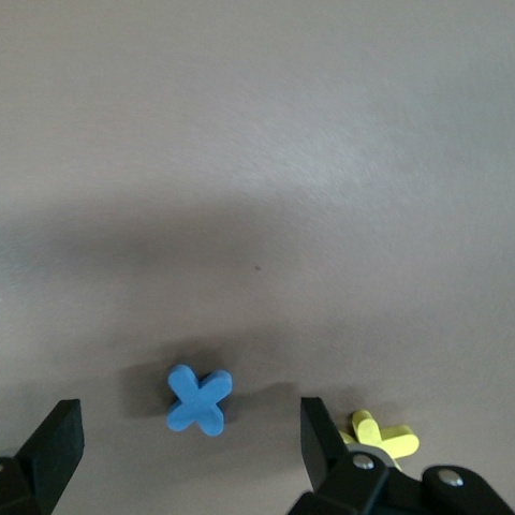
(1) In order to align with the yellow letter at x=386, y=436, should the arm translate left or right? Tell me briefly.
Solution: Aligning the TCP with the yellow letter at x=386, y=436 requires a shift to the right.
